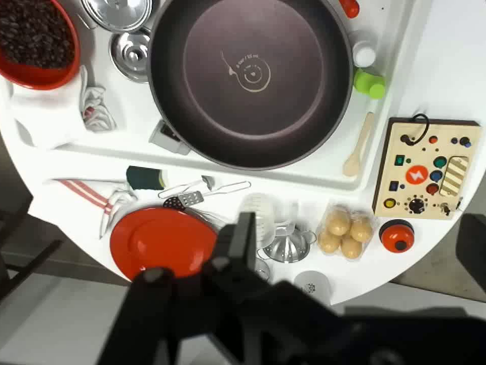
To pick up the towel at x=76, y=203, how wide is it across, in cm? A rough figure will do. Tell me briefly. 16cm
Which one is less deep in the scene, the tray at x=394, y=19 or the red plate at x=162, y=237? Tell me briefly. The tray is the nearer one.
